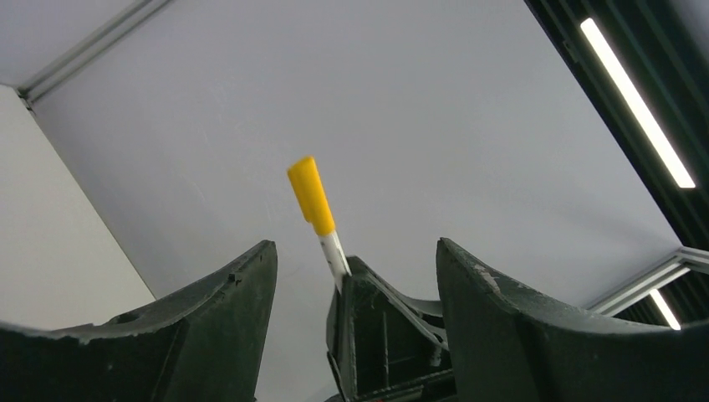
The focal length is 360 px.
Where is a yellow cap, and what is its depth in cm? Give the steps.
Pixel: (303, 176)
Opposite edges: (298, 201), (325, 193)
Apparent span = sqrt((325 - 298)^2 + (201 - 193)^2) = 28 px
True span ≈ 1.3 cm
Distance = focal length * true span / apparent span = 360 * 1.3 / 28 = 16.7 cm
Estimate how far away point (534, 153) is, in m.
0.730
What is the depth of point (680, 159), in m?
2.153
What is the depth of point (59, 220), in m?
0.609
